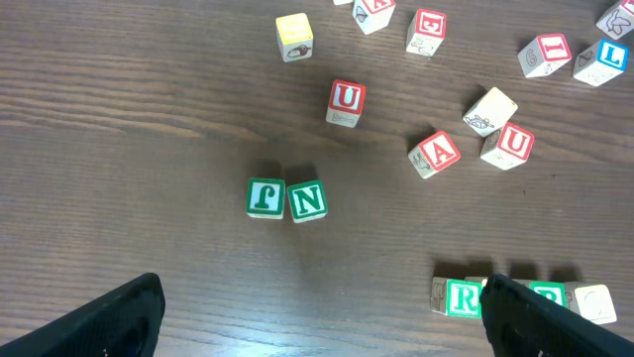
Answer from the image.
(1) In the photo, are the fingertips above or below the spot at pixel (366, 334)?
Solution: In the photo, the fingertips are above the spot at pixel (366, 334).
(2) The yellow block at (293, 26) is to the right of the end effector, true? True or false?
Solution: false
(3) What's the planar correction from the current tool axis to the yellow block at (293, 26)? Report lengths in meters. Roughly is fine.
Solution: The sideways and vertical offset from the gripper's axis to the yellow block at (293, 26) is 0.02 meters to the left and 0.07 meters up.
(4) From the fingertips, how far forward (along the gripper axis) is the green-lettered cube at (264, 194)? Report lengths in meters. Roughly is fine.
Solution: 0.16 meters.
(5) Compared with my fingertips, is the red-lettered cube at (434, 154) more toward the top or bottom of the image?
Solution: The red-lettered cube at (434, 154) is closer to the top edge than the fingertips.
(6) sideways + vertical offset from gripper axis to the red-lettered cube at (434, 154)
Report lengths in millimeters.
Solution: In the end effector's frame, pointing the fingers straight at the red-lettered cube at (434, 154) calls for a shift of 103 millimeters to the right and 34 millimeters down.
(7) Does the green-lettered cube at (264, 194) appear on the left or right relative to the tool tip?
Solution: The green-lettered cube at (264, 194)? left.
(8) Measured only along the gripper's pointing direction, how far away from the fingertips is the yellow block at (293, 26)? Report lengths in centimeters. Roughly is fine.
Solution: Still 26 centimeters.
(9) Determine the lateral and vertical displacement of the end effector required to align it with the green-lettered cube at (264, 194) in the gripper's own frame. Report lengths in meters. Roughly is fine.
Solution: Move 0.04 meters to the left and 0.06 meters down.
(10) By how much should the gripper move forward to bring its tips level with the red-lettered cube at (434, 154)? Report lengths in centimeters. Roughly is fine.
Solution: Estimated 20 centimeters.
